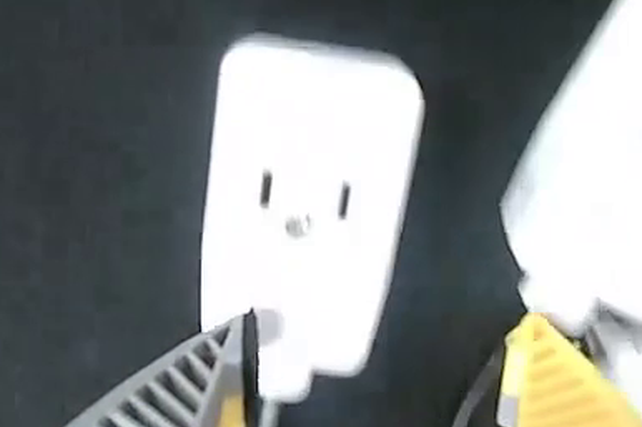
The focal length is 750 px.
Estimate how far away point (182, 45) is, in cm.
12.1
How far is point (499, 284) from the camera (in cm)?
13.5
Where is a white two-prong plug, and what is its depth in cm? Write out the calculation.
Location: (316, 120)
Endpoints: (206, 208), (398, 237)
Size in pixels = sqrt((398 - 206)^2 + (237 - 208)^2) = 194 px
Actual size: about 3.2 cm
Depth = focal length * actual size / size in pixels = 750 * 3.2 / 194 = 12.4 cm
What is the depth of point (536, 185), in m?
0.12
